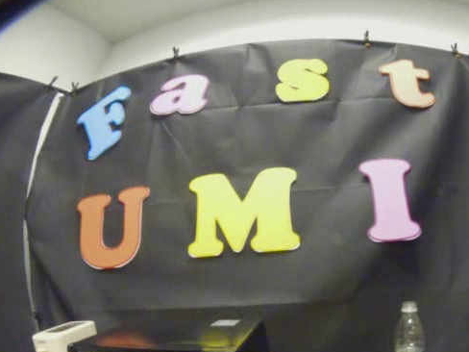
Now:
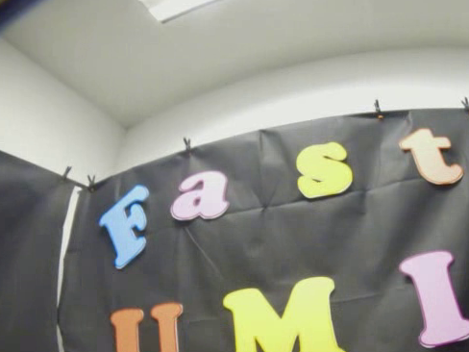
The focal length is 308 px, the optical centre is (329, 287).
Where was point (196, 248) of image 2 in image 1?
[170, 139]
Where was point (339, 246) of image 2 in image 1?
[306, 144]
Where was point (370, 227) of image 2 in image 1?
[338, 131]
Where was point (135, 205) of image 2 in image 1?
[116, 103]
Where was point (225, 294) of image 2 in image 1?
[192, 179]
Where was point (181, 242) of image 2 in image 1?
[155, 134]
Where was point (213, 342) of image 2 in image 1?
[175, 223]
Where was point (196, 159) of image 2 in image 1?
[182, 64]
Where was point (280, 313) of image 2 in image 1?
[242, 196]
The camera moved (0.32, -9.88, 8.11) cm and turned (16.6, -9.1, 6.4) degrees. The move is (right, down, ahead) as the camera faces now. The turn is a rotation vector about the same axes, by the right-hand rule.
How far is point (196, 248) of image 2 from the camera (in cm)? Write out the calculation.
Match in image 1: (170, 139)
Lens distortion: too large to triangulate
Depth by eye ≈ 100.0 cm
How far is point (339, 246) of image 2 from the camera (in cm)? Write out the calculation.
Match in image 1: (306, 144)
Lens distortion: too large to triangulate
Depth by eye ≈ 95.7 cm
